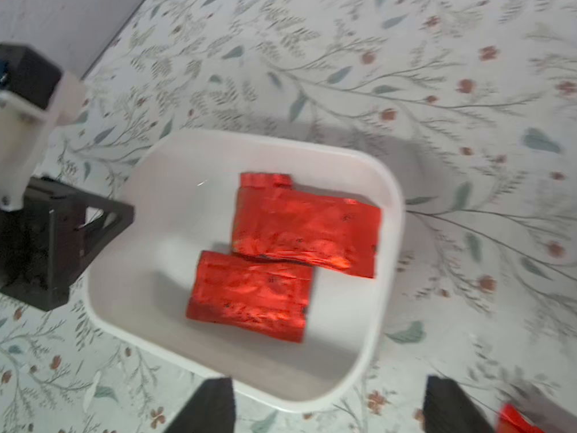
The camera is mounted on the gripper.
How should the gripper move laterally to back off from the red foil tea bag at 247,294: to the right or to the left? Right
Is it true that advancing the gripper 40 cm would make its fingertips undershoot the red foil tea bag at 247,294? No
